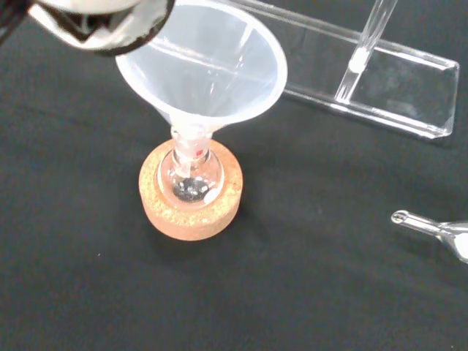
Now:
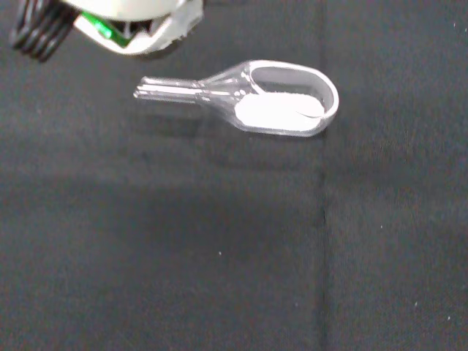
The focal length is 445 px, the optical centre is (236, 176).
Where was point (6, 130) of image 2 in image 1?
[301, 223]
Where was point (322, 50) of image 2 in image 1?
out of view
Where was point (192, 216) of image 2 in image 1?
[433, 317]
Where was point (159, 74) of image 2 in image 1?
[396, 199]
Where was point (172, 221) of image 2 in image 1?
[421, 318]
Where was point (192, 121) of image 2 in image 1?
[424, 244]
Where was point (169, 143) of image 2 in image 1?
[411, 258]
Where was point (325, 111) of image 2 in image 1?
out of view
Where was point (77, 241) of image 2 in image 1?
[365, 319]
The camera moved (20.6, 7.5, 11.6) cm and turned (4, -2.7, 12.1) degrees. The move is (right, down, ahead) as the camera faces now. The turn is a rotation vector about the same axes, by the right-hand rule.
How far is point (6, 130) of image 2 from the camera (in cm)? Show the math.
In image 1: (301, 223)
Lens distortion: small
Corrected for the turn = (301, 223) rotated by (-4, 2.7, -12.1) degrees = (335, 238)
Shift in x = 335 - 6 = 329 px
Pixels from centre = 335 - 236 = 99 px
Depth = (focal length * move right - pixels from centre * move ahead) / shift = (445 * 20.6 - 99 * 11.6) / 329 = (9167 - 1148.4) / 329 = 8018.6 / 329 = 24.4 cm
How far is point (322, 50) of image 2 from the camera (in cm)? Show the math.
In image 1: out of view, so can't triangulate
Estimated depth ≈ 26.5 cm
